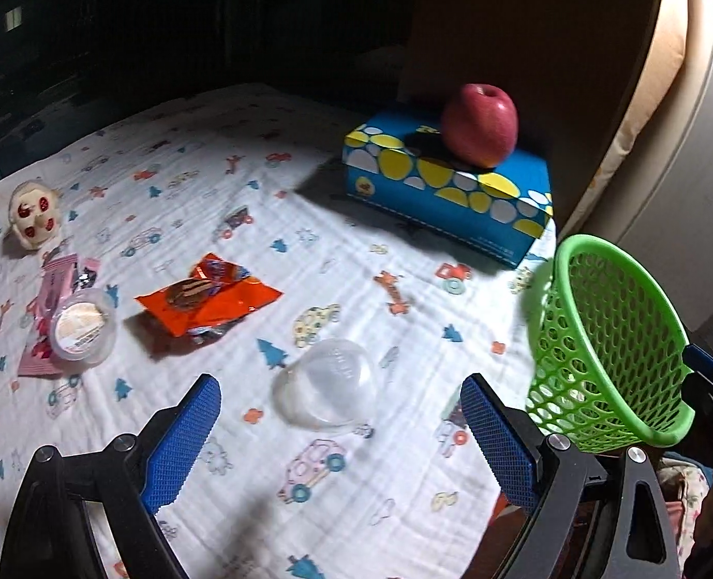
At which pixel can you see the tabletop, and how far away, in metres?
[389,259], 0.313 metres

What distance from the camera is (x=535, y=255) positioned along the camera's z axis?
0.341 metres

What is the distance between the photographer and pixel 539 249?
13.70 inches

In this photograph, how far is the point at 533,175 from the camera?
0.984 feet

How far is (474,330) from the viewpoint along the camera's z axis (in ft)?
0.877

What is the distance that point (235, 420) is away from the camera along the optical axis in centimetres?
19.8

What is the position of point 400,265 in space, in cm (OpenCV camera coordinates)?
(4.3, -2.4, 31.1)

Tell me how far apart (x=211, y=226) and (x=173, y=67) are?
0.488 m

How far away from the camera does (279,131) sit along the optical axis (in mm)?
473

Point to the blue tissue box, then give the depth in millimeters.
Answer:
(446,187), 290 millimeters

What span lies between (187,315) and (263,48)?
0.712 metres

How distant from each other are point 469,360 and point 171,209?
356mm

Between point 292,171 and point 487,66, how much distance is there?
11.84 inches

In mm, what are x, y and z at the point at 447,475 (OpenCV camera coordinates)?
(65, 128, 188)

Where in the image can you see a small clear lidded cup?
(82, 325)

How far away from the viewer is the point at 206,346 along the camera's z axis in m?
0.230

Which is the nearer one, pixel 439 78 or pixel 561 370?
pixel 561 370

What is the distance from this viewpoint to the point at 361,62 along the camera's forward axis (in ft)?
1.663

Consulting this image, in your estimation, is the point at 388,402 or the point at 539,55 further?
the point at 539,55

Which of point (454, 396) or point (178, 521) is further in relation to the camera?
point (454, 396)
